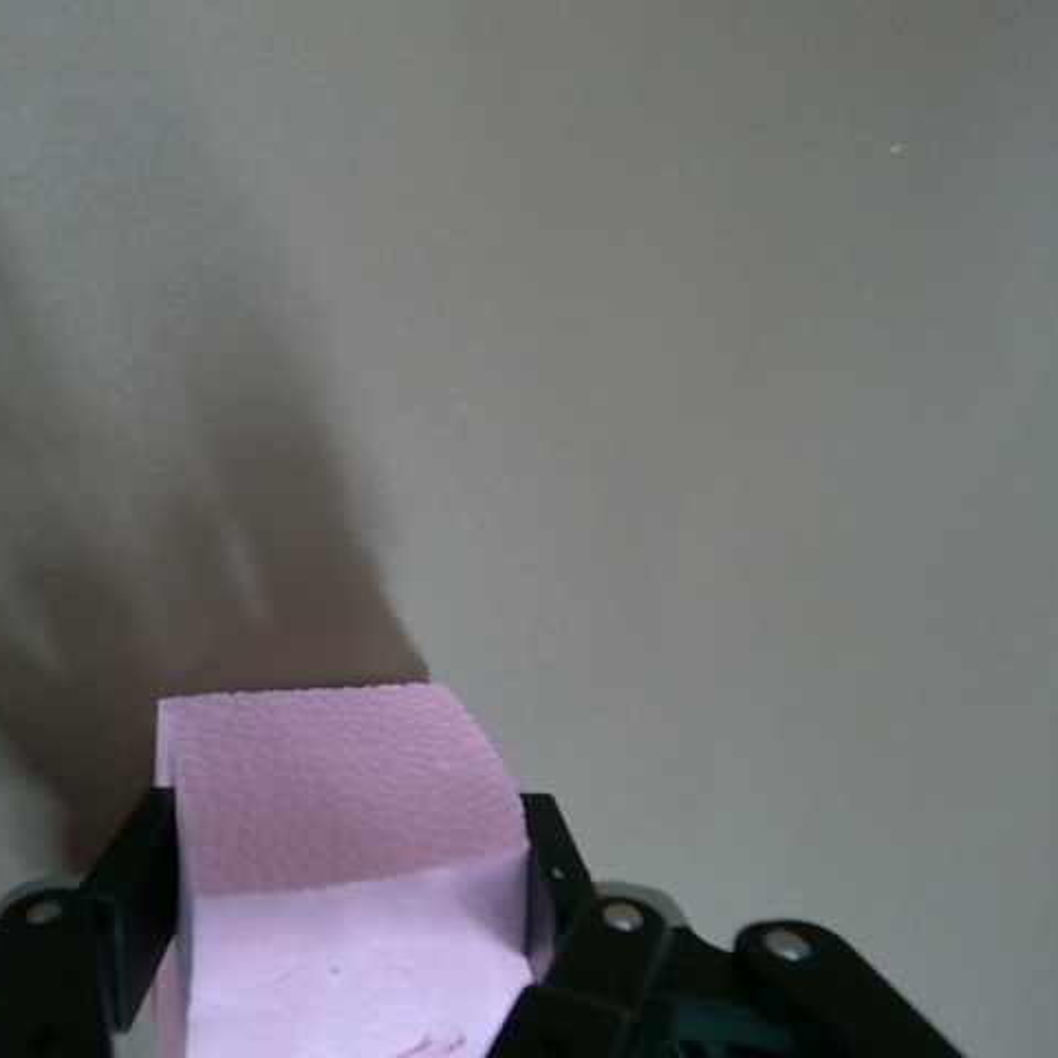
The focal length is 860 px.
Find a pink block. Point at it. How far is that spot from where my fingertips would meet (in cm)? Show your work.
Where the fingertips would meet: at (350, 861), depth ≈ 16.4 cm
Pink block: at (355, 849), depth ≈ 12.7 cm
Forward = object depth - fingertip depth = 12.7 - 16.4 = -3.7 cm
Right of the fingertips ≈ 0.3 cm
Down from the fingertips ≈ -1.6 cm
Distance = √(forward² + right² + down²) = √((-3.7)² + 0.3² + (-1.6)²) = 4.0 cm
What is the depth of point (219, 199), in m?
0.141
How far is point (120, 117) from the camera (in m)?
0.132
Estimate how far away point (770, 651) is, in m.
0.231
